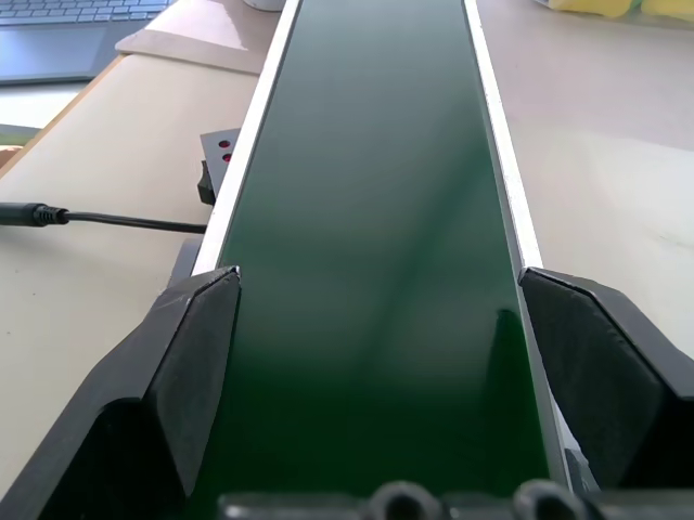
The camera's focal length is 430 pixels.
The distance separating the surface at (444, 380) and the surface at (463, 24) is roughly 0.172 m.
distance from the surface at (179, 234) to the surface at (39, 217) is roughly 0.059 m
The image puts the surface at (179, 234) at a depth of 0.206 m.
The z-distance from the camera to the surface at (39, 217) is 0.188 m.
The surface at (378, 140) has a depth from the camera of 0.145 m.
